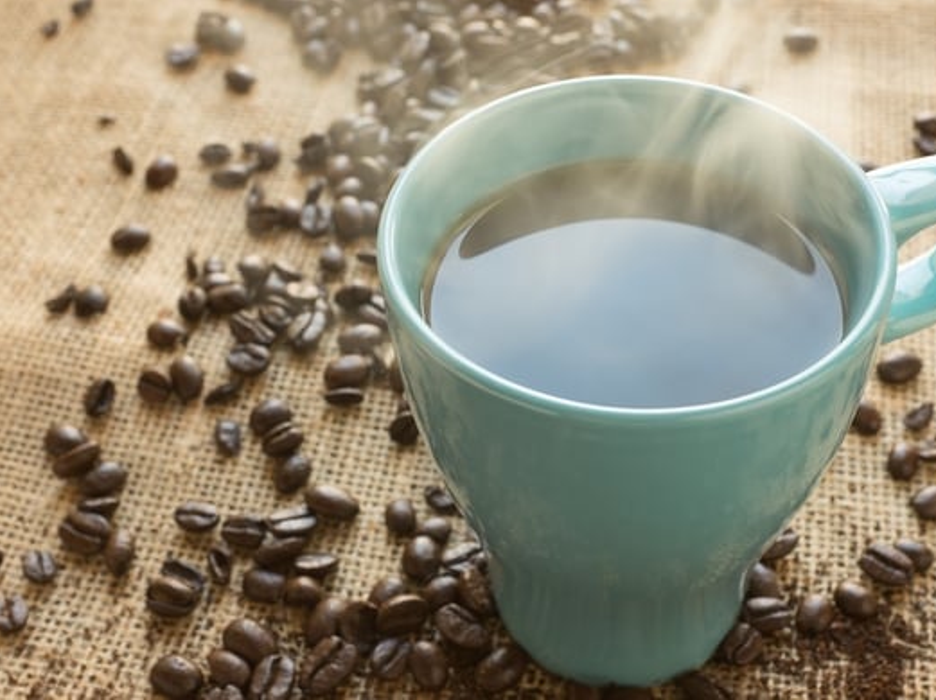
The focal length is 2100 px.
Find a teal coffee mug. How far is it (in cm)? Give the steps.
Pixel: (679, 474)
Endpoints: (502, 620), (814, 135)
Size in the image = √((814 - 502)² + (620 - 135)²) = 577 px
Actual size ≈ 10.1 cm
Depth = focal length · actual size / size in the image = 2100 · 10.1 / 577 = 36.8 cm
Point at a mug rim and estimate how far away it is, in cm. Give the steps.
Pixel: (602, 410)
Endpoints: (376, 255), (893, 266)
Size in the image = √((893 - 376)² + (266 - 255)²) = 517 px
Actual size ≈ 8.6 cm
Depth = focal length · actual size / size in the image = 2100 · 8.6 / 517 = 34.9 cm
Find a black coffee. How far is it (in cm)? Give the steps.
Pixel: (633, 288)
Endpoints: (432, 273), (841, 302)
Size in the image = √((841 - 432)² + (302 - 273)²) = 410 px
Actual size ≈ 7.5 cm
Depth = focal length · actual size / size in the image = 2100 · 7.5 / 410 = 38.4 cm
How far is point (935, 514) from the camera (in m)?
0.445
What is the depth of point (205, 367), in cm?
49.0
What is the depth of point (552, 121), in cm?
39.4
